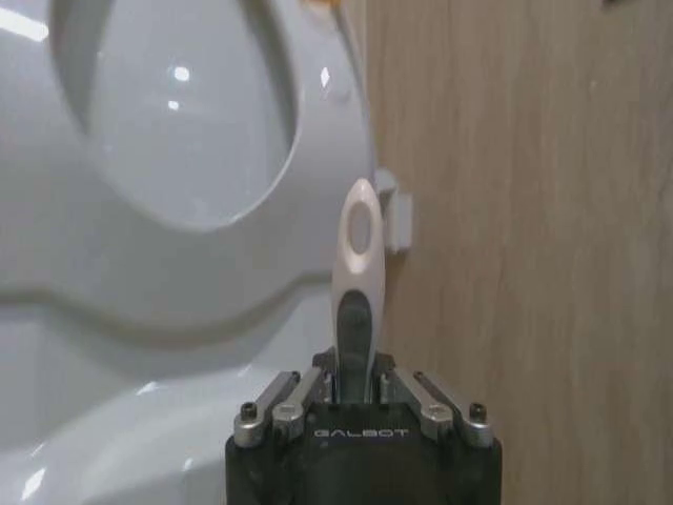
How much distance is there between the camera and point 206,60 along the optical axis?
0.38m

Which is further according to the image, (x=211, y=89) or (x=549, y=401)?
(x=549, y=401)

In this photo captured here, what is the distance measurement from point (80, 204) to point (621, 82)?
59.3cm

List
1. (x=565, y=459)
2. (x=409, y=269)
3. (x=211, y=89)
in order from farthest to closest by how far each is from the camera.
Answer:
(x=409, y=269) → (x=565, y=459) → (x=211, y=89)

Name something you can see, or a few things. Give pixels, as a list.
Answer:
- toilet brush [354, 285]

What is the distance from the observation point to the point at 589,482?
45.0 cm

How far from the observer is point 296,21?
37.9 cm

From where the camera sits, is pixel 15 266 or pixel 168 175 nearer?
pixel 15 266

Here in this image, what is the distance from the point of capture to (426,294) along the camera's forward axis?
0.70m

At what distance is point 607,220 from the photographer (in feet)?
1.45

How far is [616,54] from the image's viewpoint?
0.44 meters

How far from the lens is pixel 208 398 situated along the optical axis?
32.3cm

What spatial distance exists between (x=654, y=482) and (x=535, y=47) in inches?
18.15

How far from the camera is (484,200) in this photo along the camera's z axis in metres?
0.59

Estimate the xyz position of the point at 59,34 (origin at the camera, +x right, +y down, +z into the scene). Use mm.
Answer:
(-230, -135, 279)

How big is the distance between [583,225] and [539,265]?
70 millimetres

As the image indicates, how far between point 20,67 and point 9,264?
99 millimetres

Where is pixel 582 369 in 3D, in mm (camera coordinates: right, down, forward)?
(326, 116, 462)
